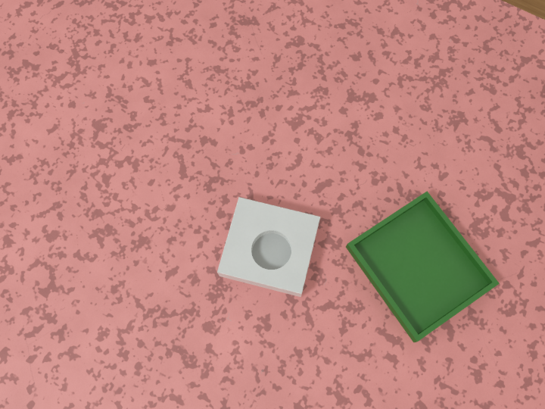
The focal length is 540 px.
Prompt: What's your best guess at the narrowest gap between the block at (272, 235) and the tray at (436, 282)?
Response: roughly 3 cm

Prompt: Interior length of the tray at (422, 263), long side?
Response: roughly 9 cm

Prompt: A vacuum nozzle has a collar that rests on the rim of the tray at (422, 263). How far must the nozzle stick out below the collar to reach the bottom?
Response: roughly 1 cm

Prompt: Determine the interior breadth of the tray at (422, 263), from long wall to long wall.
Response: roughly 8 cm

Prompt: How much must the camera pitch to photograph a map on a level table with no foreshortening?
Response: roughly 17°

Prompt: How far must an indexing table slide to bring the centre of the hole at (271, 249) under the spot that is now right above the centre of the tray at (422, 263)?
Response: roughly 13 cm

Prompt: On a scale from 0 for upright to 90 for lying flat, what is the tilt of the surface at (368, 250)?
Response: roughly 90°

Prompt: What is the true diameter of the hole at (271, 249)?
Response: roughly 4 cm

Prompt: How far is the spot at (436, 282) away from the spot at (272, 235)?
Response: roughly 15 cm

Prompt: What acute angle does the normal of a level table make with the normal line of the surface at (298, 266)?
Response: roughly 0°

